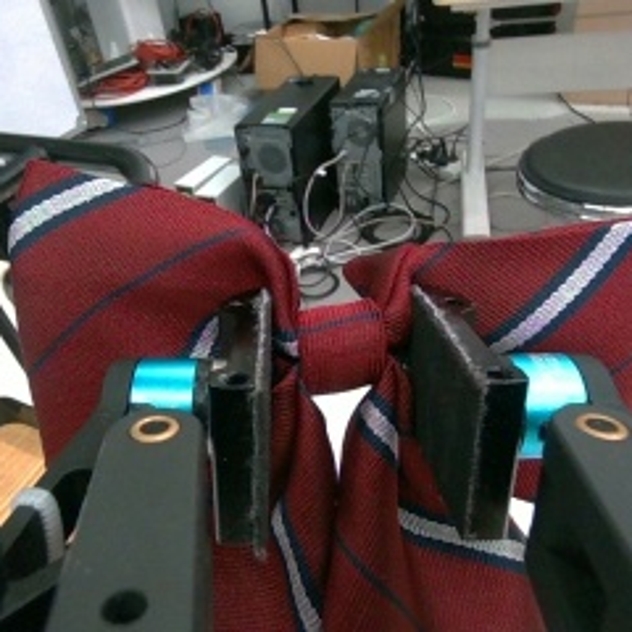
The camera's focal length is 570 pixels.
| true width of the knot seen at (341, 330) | 1.4 cm |
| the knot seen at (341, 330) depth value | 9.8 cm |
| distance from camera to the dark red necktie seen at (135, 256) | 9.7 cm |
